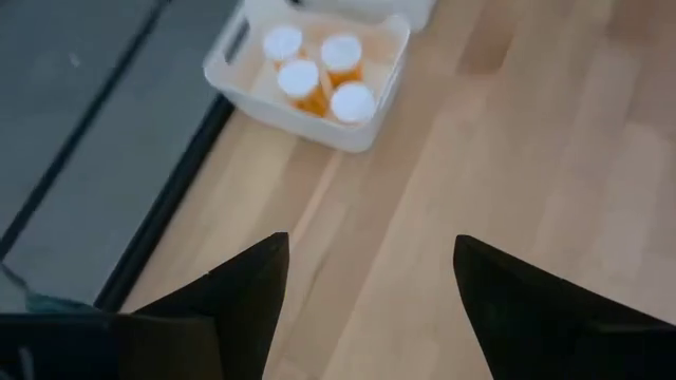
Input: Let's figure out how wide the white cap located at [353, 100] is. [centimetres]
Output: 4.3 centimetres or so.
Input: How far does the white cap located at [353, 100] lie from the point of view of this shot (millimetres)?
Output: 331 millimetres or so.
